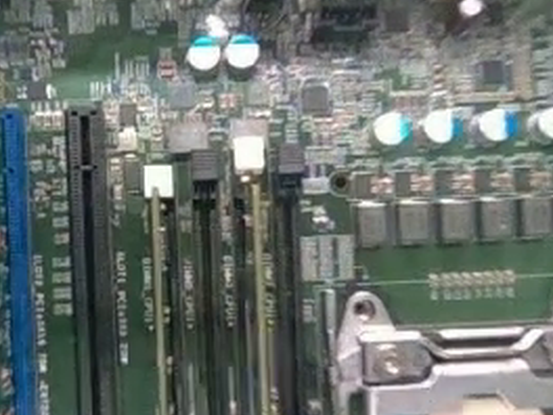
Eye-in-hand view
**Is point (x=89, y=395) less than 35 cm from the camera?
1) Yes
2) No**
1)

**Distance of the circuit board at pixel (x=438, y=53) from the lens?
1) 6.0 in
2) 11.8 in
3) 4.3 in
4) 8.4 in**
4)

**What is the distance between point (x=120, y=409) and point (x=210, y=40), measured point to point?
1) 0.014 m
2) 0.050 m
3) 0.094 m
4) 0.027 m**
3)

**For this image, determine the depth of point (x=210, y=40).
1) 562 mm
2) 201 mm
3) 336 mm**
2)

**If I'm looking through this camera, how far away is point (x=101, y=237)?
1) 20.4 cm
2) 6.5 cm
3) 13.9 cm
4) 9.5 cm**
1)

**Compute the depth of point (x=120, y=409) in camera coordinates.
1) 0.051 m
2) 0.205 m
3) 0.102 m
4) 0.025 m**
2)

